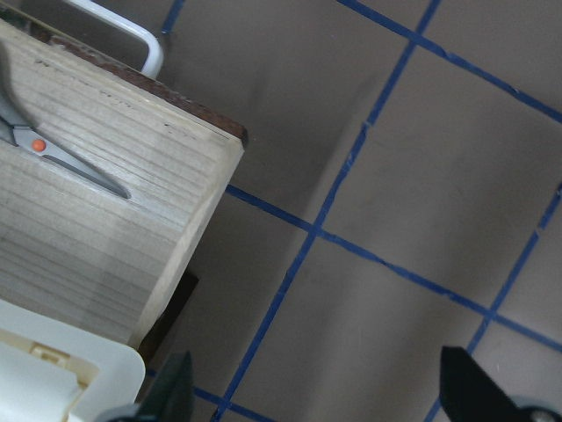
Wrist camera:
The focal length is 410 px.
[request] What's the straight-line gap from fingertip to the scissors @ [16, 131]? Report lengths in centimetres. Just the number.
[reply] 30.9
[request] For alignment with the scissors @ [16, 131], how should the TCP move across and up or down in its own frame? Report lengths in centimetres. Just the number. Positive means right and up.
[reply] -22.9, 10.3
